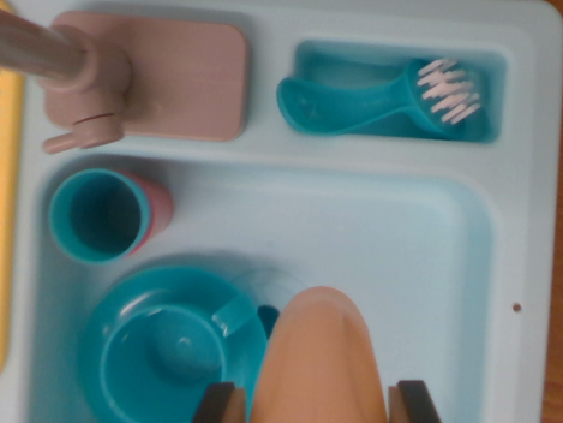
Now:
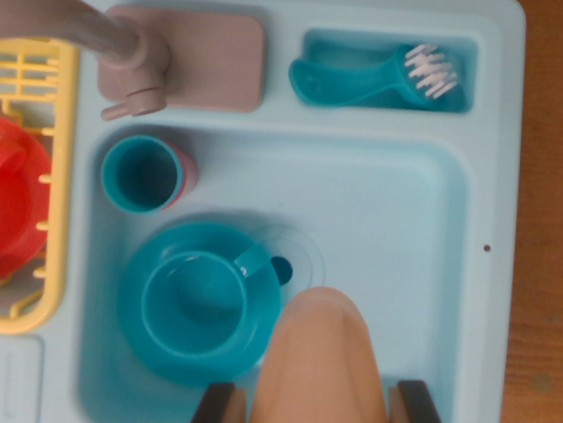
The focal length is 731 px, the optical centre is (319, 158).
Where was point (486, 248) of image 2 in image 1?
[516, 307]
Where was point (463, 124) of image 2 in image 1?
[488, 155]
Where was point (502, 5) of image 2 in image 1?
[536, 12]
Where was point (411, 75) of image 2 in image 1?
[424, 96]
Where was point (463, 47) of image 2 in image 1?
[488, 62]
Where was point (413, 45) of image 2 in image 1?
[428, 59]
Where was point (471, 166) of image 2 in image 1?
[497, 207]
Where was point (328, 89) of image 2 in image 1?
[325, 113]
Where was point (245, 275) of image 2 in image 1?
[225, 334]
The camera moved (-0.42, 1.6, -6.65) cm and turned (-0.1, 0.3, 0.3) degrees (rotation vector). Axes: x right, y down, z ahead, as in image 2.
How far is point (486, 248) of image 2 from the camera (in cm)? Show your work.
Same point in image 1: (516, 307)
Lens distortion: small
Without the rotation = (516, 307) rotated by (0.1, -0.3, -0.3) degrees = (513, 304)
Disparity in y = 304 - 248 = 56 px
Pixels from centre = 304 - 158 = 146 px
Depth = (focal length × move down - pixels from centre × move ahead) / disparity = (731 × 1.6 - 146 × (-6.65)) / 56 = (1169.6 - (-970.9)) / 56 = 2140.5 / 56 = 38.2 cm
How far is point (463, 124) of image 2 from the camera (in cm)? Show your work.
Same point in image 1: (488, 155)
Lens distortion: small
Without the rotation = (488, 155) rotated by (0.1, -0.3, -0.3) degrees = (484, 153)
Disparity in y = 153 - 124 = 29 px
Pixels from centre = 153 - 158 = -5 px
Depth = (focal length × move down - pixels from centre × move ahead) / disparity = (731 × 1.6 - (-5) × (-6.65)) / 29 = (1169.6 - 33.25) / 29 = 1136.35 / 29 = 39.2 cm
